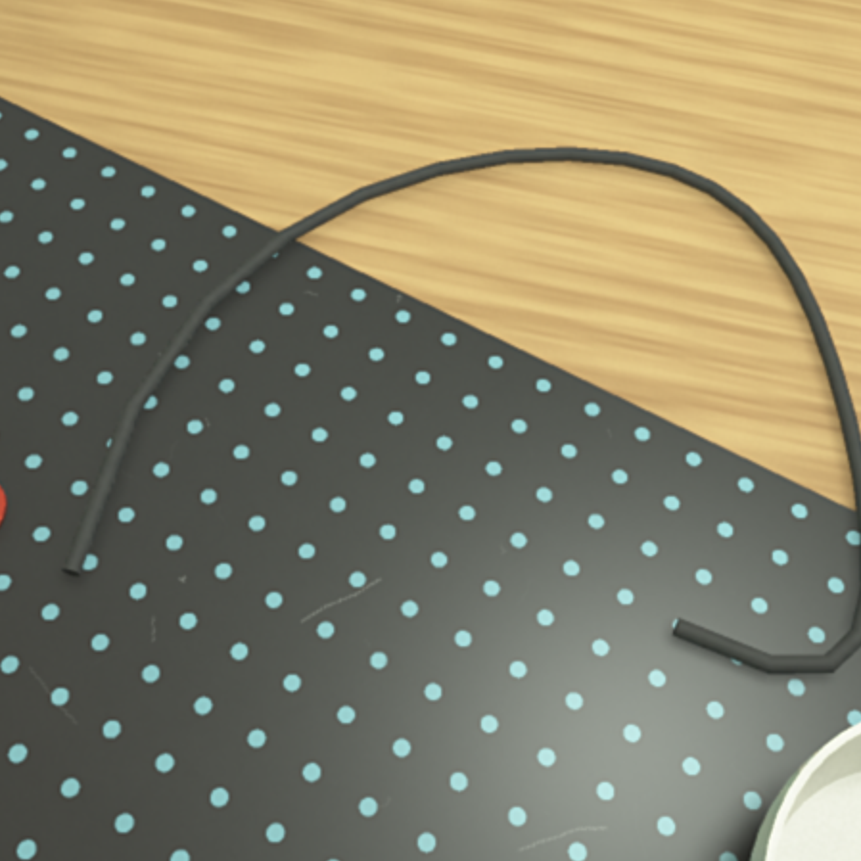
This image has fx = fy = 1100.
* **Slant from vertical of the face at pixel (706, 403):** 90°
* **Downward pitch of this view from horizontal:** 61°
